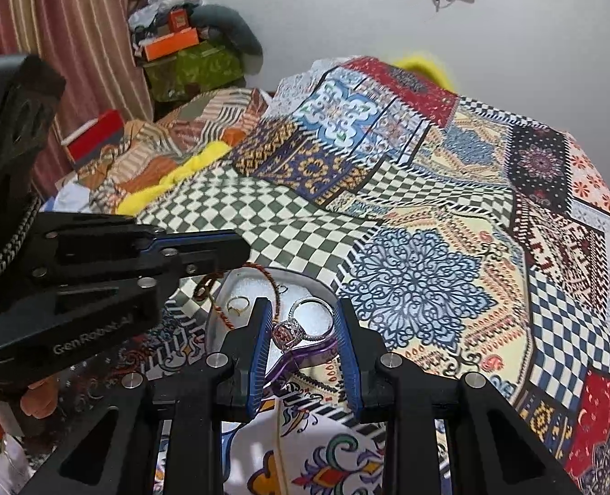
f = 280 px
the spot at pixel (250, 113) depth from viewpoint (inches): 32.9
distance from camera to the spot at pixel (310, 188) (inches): 13.6
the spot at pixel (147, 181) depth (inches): 24.3
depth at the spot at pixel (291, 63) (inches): 50.4
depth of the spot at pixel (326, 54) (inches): 45.2
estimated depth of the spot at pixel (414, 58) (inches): 37.7
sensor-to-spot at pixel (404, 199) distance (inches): 13.1
